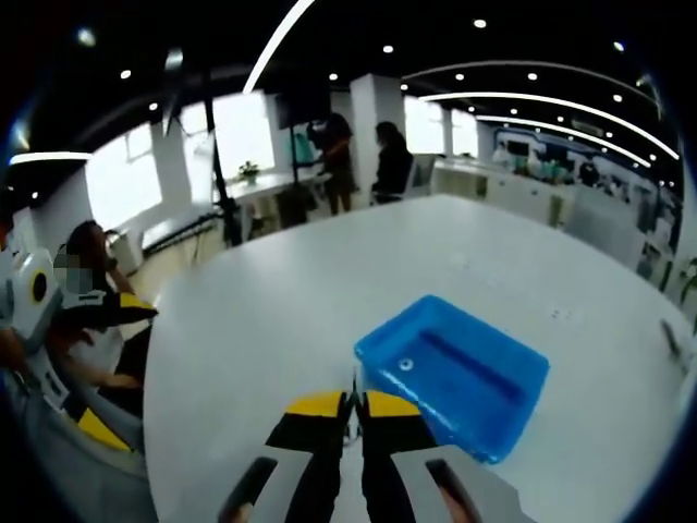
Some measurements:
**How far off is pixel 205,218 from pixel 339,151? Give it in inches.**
I'd say 78.9 in.

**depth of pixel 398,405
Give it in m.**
0.086 m.

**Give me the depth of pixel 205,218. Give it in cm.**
About 55.2 cm from the camera.

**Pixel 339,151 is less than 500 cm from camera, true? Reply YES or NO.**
YES

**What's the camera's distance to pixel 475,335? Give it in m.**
Around 0.230 m.

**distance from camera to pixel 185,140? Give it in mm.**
The camera is 2623 mm from pixel 185,140.

